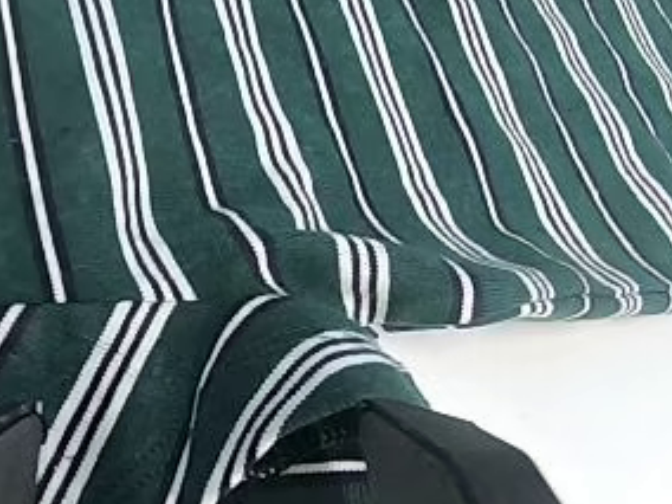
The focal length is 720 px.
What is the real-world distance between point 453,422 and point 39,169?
0.099 meters

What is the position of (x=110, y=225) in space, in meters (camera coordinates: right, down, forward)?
(-0.044, -0.006, 0.141)

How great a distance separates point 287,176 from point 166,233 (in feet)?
0.127

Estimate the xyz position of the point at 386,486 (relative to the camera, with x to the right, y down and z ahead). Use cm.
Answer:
(0.7, 2.8, 8.6)

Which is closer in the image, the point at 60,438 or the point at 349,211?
the point at 60,438

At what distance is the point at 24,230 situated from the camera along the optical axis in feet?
0.432

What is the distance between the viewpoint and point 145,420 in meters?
0.111

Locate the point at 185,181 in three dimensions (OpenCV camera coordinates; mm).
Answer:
(-32, -16, 159)

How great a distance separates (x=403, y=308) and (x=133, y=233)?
0.063m

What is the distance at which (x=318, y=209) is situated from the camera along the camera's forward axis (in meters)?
0.174

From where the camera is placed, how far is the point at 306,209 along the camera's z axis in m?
0.172

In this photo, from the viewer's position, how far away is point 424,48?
0.235m

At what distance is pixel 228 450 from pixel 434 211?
0.355 feet

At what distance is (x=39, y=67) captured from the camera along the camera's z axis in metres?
0.156

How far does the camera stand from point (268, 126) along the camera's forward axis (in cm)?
18.3

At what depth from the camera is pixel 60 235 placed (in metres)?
0.134

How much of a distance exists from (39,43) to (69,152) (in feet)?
0.097

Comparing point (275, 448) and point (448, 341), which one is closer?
point (275, 448)

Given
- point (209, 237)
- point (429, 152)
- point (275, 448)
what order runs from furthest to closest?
point (429, 152)
point (209, 237)
point (275, 448)

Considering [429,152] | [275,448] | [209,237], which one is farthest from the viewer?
[429,152]

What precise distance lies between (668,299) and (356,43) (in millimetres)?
113

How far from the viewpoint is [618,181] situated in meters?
0.247
